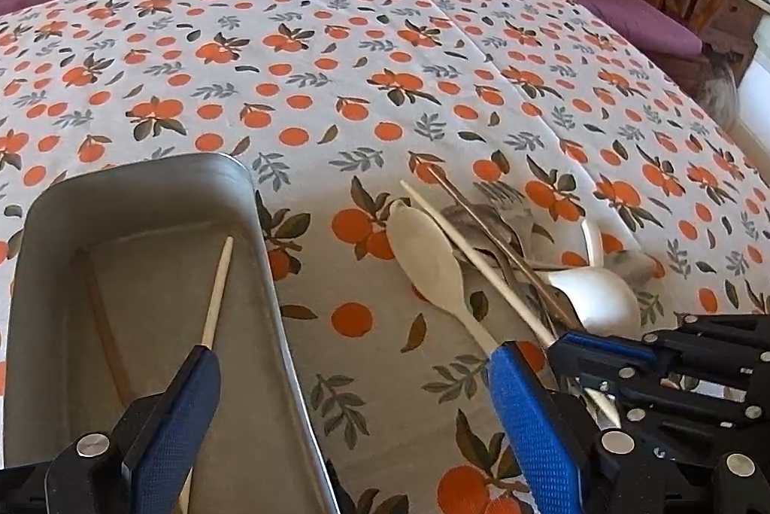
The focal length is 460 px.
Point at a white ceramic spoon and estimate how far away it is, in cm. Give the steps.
Pixel: (422, 247)
Edge pixels: (421, 294), (459, 267)
Size in pixels = sqrt((459 - 421)**2 + (294 - 267)**2) = 47 px
True size ~ 2.6 cm
Distance = focal length * true size / size in pixels = 460 * 2.6 / 47 = 25.4 cm
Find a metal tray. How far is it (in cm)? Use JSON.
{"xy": [154, 224], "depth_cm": 25.3}
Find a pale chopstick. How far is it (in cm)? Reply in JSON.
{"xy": [225, 254], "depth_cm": 25.0}
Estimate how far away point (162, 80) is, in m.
0.37
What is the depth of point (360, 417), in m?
0.20
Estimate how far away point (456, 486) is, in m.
0.18
